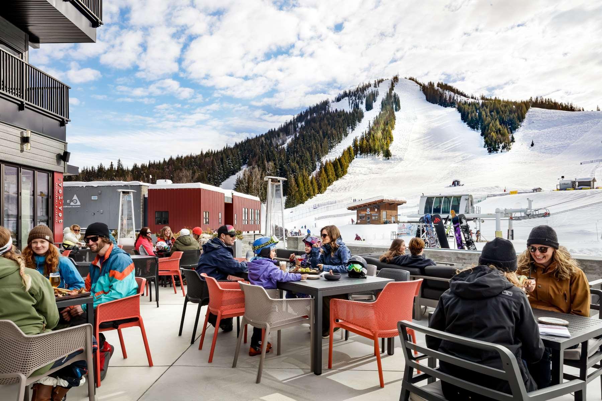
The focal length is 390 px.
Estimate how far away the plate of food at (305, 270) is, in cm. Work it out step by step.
Endpoints: (290, 269), (319, 272)
Actual span ≈ 32.4 cm
Apparent span = √((319 - 290)² + (272 - 269)²) = 29 px
Distance = focal length · actual span / apparent span = 390 · 32.4 / 29 = 435.7 cm
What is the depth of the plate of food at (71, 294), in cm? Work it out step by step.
Endpoints: (54, 294), (89, 292)
Actual span ≈ 27.5 cm
Apparent span = √((89 - 54)² + (294 - 292)²) = 35 px
Distance = focal length · actual span / apparent span = 390 · 27.5 / 35 = 306.4 cm
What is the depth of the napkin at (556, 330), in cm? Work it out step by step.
Endpoints: (538, 328), (569, 332)
Actual span ≈ 18.1 cm
Apparent span = √((569 - 538)² + (332 - 328)²) = 31 px
Distance = focal length · actual span / apparent span = 390 · 18.1 / 31 = 227.7 cm
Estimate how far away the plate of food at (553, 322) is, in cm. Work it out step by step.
Endpoints: (537, 319), (568, 323)
Actual span ≈ 19.3 cm
Apparent span = √((568 - 537)² + (323 - 319)²) = 31 px
Distance = focal length · actual span / apparent span = 390 · 19.3 / 31 = 242.8 cm
